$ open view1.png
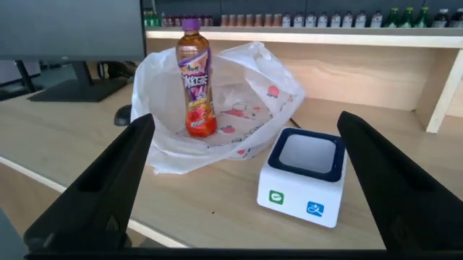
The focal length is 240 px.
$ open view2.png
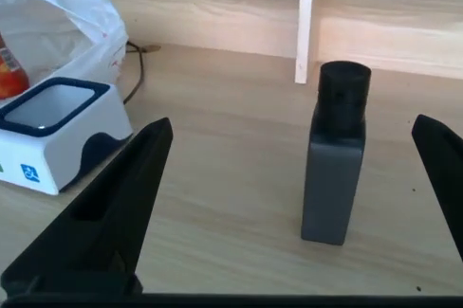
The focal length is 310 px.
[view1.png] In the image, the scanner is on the right.
